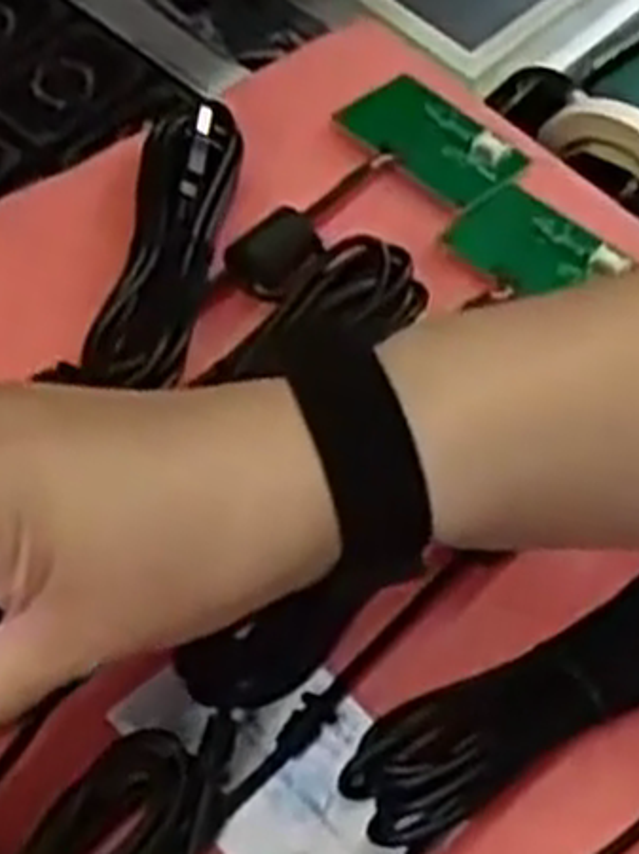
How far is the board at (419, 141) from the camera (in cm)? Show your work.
Edges: (366, 92), (501, 184)
True size ≈ 6.4 cm
Size in the image = √((501 - 366)² + (184 - 92)²) = 163 px
Focal length ≈ 1500 px
Distance from the camera = focal length × true size / size in the image = 1500 × 6.4 / 163 = 58.9 cm
